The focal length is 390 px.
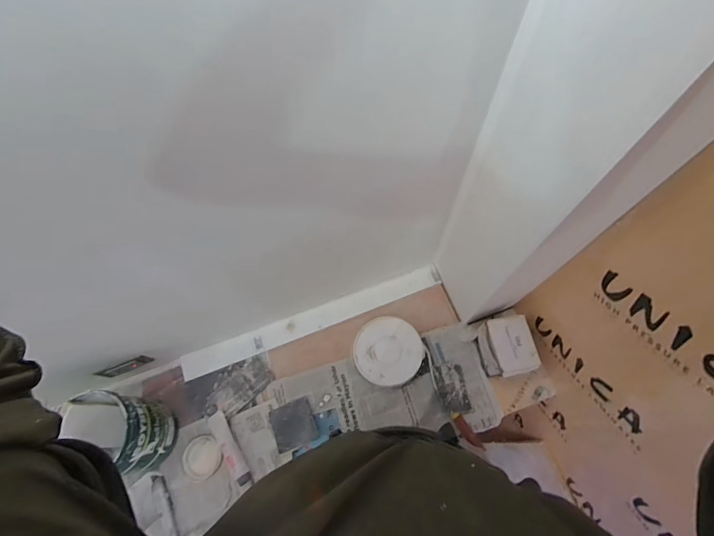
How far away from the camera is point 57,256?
550 mm

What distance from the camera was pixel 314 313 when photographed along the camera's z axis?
104.2 cm

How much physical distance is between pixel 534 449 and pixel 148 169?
1.30 m

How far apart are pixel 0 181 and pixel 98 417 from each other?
57.0 cm

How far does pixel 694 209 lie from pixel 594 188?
159mm

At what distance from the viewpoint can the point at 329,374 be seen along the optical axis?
98.5 centimetres

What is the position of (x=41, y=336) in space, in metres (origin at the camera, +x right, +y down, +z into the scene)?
(-0.499, 0.109, 0.613)

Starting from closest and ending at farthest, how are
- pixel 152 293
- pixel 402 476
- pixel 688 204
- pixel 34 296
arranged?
pixel 402 476 < pixel 688 204 < pixel 34 296 < pixel 152 293

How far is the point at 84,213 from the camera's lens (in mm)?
563

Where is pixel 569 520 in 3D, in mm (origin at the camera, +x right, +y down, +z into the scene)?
(154, 183, 280)

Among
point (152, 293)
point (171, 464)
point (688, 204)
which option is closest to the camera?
point (688, 204)

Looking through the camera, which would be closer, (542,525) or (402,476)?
(542,525)

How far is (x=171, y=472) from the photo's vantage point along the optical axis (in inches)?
36.02

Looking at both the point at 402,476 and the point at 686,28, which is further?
the point at 402,476

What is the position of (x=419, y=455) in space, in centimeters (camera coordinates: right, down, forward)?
(7.2, 21.5, 44.4)

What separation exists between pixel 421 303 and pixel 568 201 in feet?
2.09

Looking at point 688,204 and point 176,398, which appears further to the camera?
point 176,398

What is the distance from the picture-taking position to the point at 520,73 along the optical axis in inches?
18.13

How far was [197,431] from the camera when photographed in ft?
3.10

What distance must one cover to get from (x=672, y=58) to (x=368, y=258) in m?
0.79

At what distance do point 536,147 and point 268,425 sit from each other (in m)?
0.83

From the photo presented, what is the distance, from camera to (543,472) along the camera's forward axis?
1.19 metres

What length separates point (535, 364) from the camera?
2.838ft
